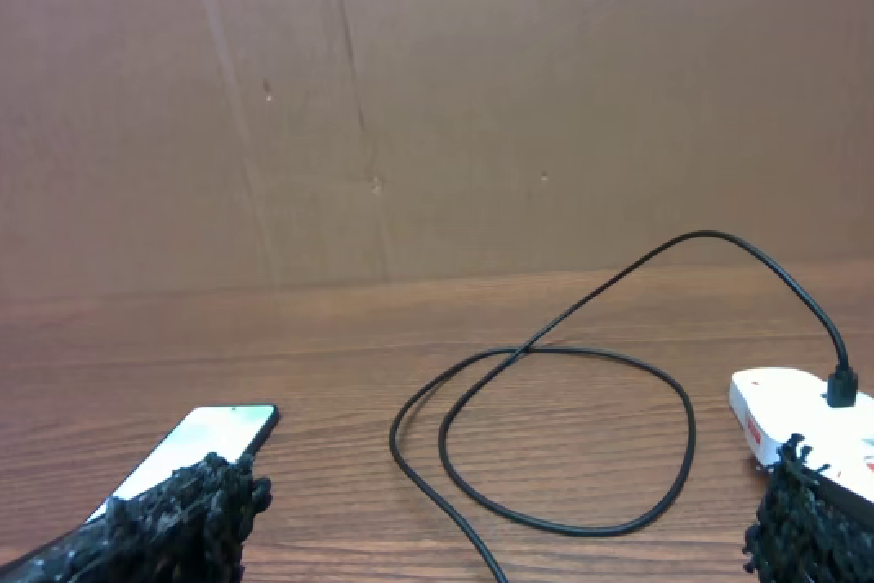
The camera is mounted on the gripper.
What's the distance to the phone from the camera position?
[A] 1.49 metres
[B] 0.78 metres
[C] 0.41 metres
Answer: C
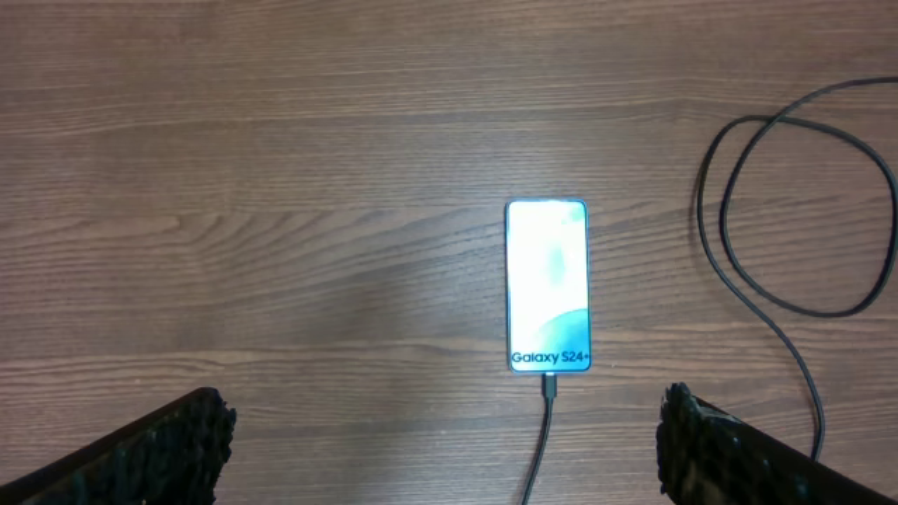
What's the distance to the phone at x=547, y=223 from the camera position?
[A] 0.21 metres
[B] 0.10 metres
[C] 0.42 metres
Answer: C
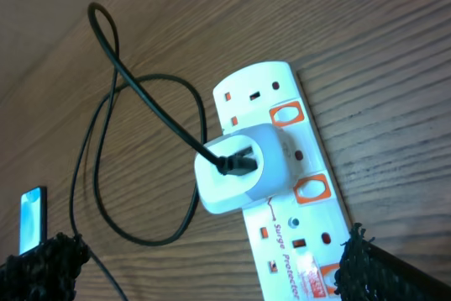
What's the distance to the phone from the camera position?
[A] 0.26 metres
[B] 0.42 metres
[C] 0.16 metres
Answer: B
